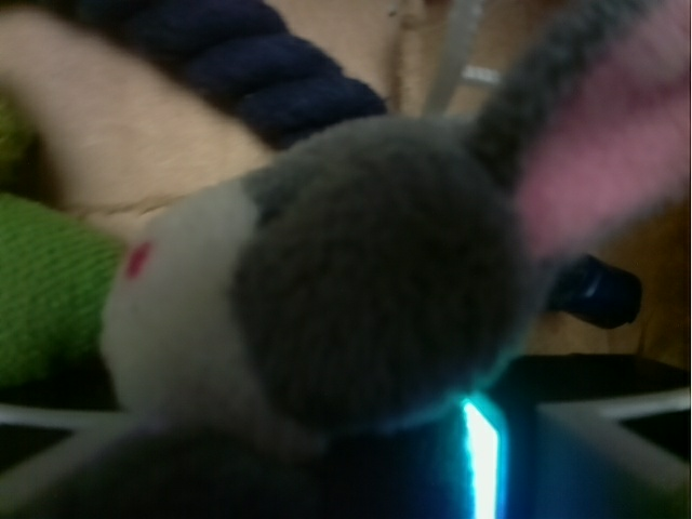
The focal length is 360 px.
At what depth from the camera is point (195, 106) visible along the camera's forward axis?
0.201ft

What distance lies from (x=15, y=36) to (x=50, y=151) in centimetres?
2.1

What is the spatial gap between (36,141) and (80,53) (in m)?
0.017

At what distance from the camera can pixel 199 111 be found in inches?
2.42

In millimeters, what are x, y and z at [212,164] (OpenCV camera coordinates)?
(-21, -18, 63)

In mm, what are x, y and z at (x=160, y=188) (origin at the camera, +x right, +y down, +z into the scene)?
(-29, -13, 61)

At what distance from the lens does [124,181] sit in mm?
60

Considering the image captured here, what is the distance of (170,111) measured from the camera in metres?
0.061

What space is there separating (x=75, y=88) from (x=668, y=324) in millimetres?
143

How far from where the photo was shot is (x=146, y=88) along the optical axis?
5.9 centimetres

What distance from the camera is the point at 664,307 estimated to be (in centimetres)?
8.5

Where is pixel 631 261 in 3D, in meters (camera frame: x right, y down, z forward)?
(0.079, -0.001, 0.087)

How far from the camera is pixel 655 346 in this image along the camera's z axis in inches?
3.40

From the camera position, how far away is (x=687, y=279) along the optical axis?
82 millimetres

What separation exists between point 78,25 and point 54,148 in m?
0.021

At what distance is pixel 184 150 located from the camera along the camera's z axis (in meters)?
0.062
